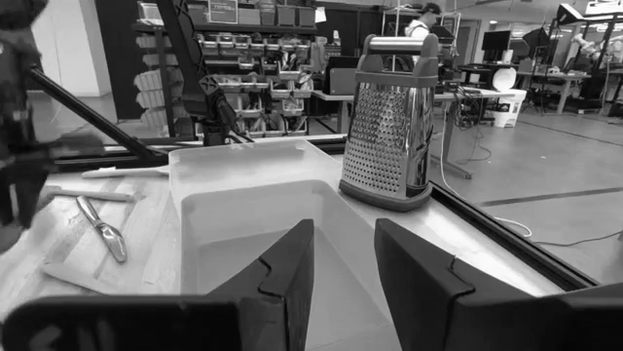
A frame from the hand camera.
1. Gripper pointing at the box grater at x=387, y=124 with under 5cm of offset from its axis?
no
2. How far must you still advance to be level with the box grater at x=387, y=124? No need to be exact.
approximately 38cm
